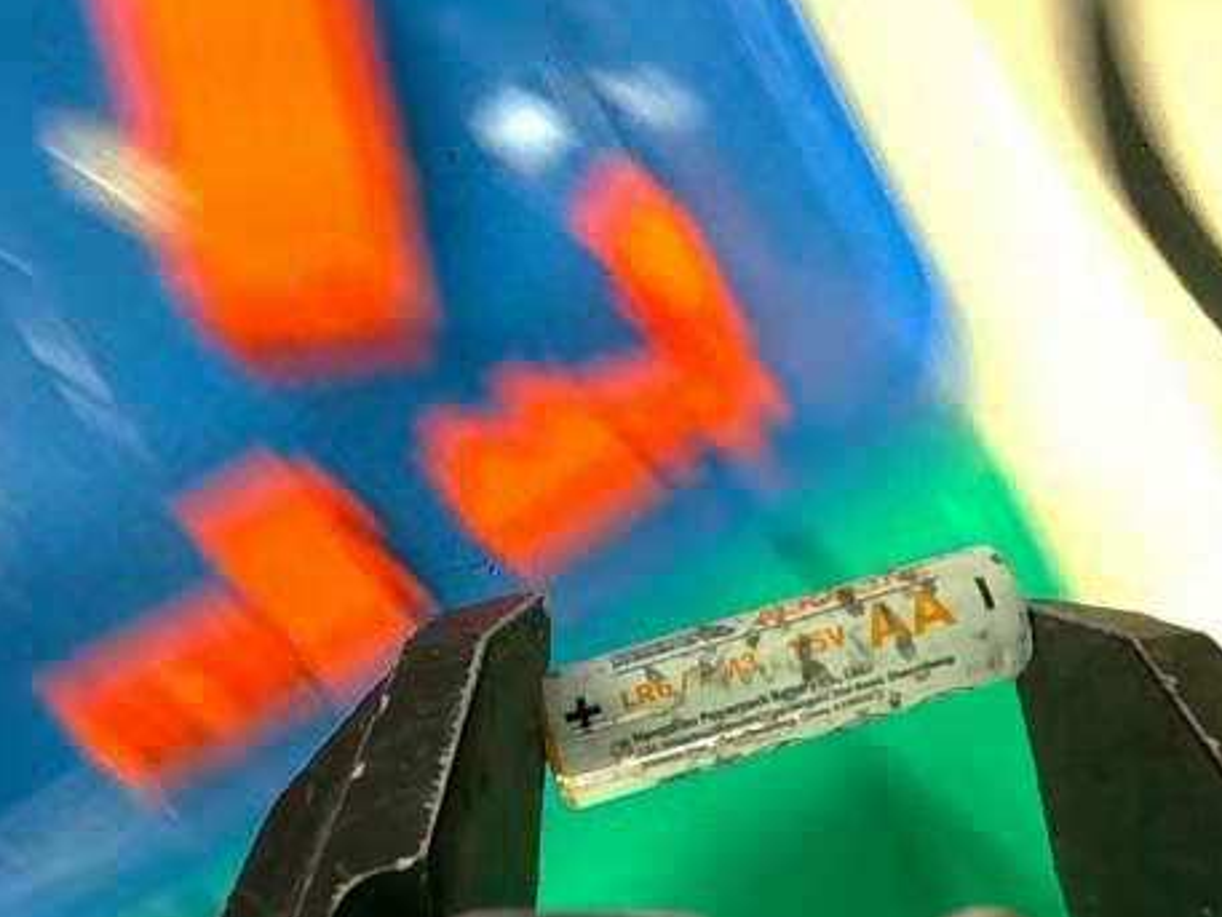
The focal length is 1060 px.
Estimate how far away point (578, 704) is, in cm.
10.0
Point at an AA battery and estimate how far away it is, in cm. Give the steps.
Location: (784, 677)
Opposite edges: (545, 744), (1028, 604)
Apparent size = √((1028 - 545)² + (744 - 604)²) = 503 px
True size ≈ 4.7 cm
Depth = focal length × true size / apparent size = 1060 × 4.7 / 503 = 9.9 cm
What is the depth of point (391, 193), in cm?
16.9
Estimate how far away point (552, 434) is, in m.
0.178
